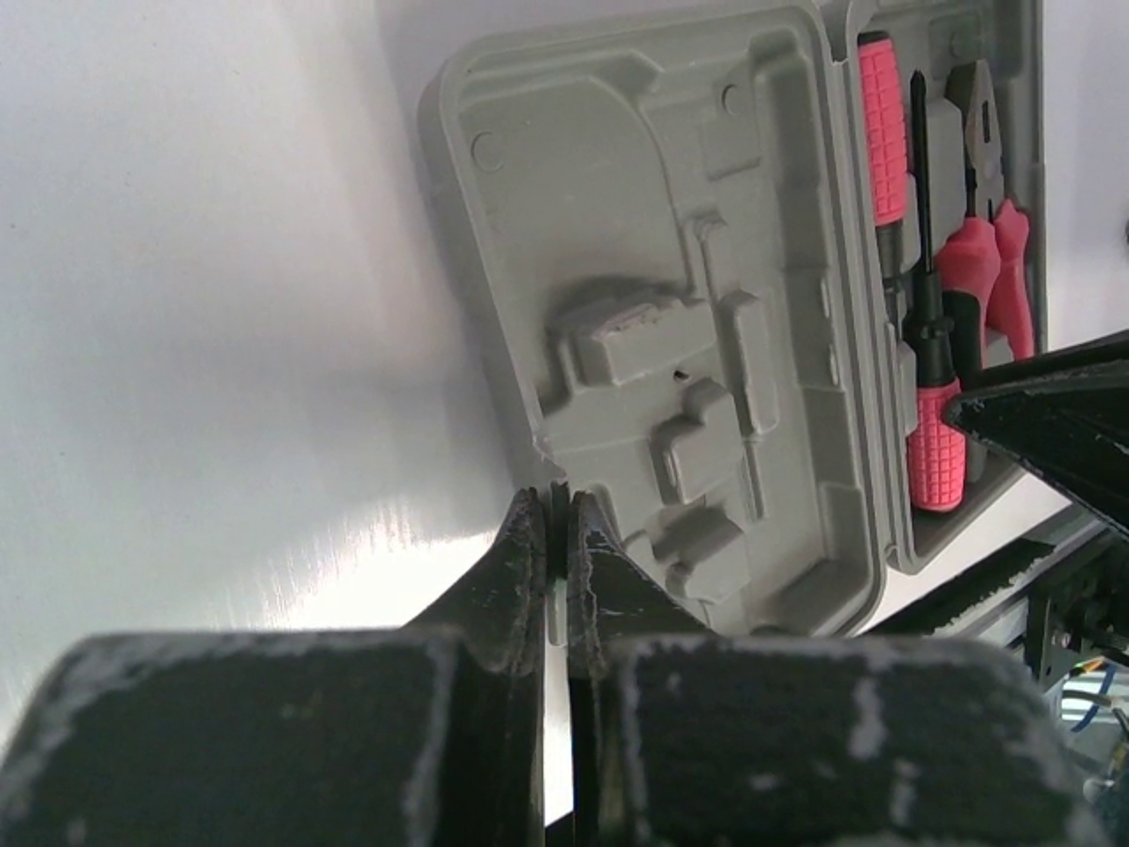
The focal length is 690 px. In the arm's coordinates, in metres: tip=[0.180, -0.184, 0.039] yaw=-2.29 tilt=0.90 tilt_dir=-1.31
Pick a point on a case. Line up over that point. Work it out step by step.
Case: at (653, 180)
Where the gripper would land: (490, 481)
Gap right in the picture ≈ 0.046 m
Gap up in the picture ≈ 0.076 m
Picture right, in the arm's axes = (cos(yaw), sin(yaw)) = (cos(-2.29), sin(-2.29)) = (-0.659, -0.752)
Picture up, in the arm's axes = (-sin(yaw), cos(yaw)) = (0.752, -0.659)
Move = gap right · picture right + gap up · picture up = 0.046 · (-0.659, -0.752) + 0.076 · (0.752, -0.659) = (0.027, -0.085) m
Target = tip + move = (0.180, -0.184) + (0.027, -0.085) = (0.207, -0.269) m
Length of the move = √(0.027² + (-0.085)²) = 0.089 m
Lined up to begin with (within 0.02 m)? 0.089 ≥ 0.02, so no
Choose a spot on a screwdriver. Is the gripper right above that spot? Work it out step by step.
Screwdriver: at (935, 450)
Where the gripper would land: (490, 481)
Gap right in the picture ≈ 0.181 m
Gap up in the picture ≈ -0.011 m, ignoring height (the point only appears above the landing spot because of the viewpoint)
Picture right, in the arm's axes = (cos(yaw), sin(yaw)) = (cos(-2.29), sin(-2.29)) = (-0.659, -0.752)
Picture up, in the arm's axes = (-sin(yaw), cos(yaw)) = (0.752, -0.659)
Move = gap right · picture right + gap up · picture up = 0.181 · (-0.659, -0.752) + (-0.011) · (0.752, -0.659) = (-0.128, -0.129) m
Target = tip + move = (0.180, -0.184) + (-0.128, -0.129) = (0.052, -0.313) m
Length of the move = √((-0.128)² + (-0.129)²) = 0.182 m
Lined up (within 0.02 m)? 0.182 ≥ 0.02, so no
